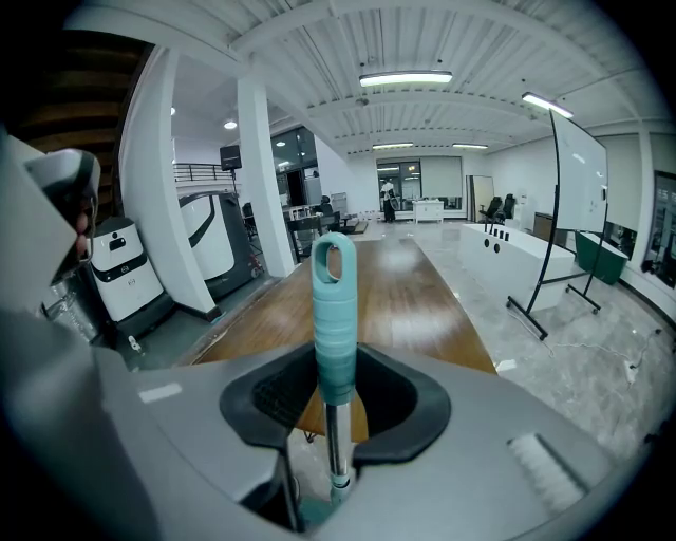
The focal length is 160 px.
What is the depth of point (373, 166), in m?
4.744
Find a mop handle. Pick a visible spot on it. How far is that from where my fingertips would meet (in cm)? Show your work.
Where the fingertips would meet: at (328, 338), depth ≈ 10.7 cm
Mop handle: at (334, 296), depth ≈ 8.4 cm
Forward = object depth − fingertip depth = 8.4 − 10.7 = -2.3 cm
Right of the fingertips ≈ 0.5 cm
Down from the fingertips ≈ -3.5 cm
Total distance = √(forward² + right² + down²) = √((-2.3)² + 0.5² + (-3.5)²) = 4.2 cm
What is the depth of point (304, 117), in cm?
223.8
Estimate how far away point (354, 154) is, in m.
4.735
